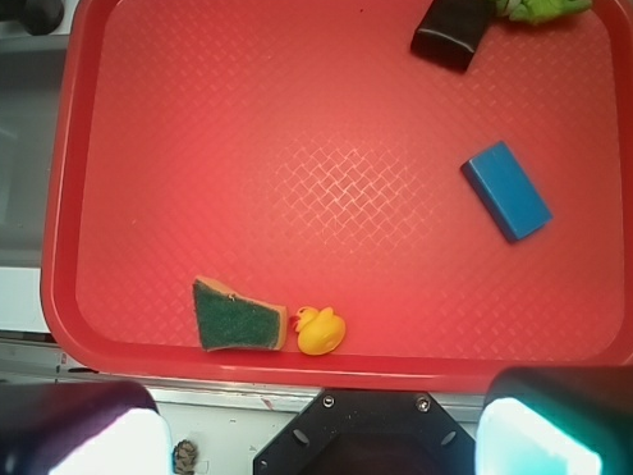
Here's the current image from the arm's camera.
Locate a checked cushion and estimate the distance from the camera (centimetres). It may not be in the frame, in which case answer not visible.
not visible
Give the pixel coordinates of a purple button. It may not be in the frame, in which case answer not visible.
not visible
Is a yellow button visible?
nope
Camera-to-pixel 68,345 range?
roughly 27 cm
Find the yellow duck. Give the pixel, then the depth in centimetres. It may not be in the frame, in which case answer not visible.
319,330, 26 cm
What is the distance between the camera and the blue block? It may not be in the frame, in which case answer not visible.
roughly 28 cm
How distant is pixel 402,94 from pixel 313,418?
roughly 23 cm
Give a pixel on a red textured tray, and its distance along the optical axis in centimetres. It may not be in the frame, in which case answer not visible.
113,95, 31 cm
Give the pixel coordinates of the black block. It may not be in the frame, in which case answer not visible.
453,27
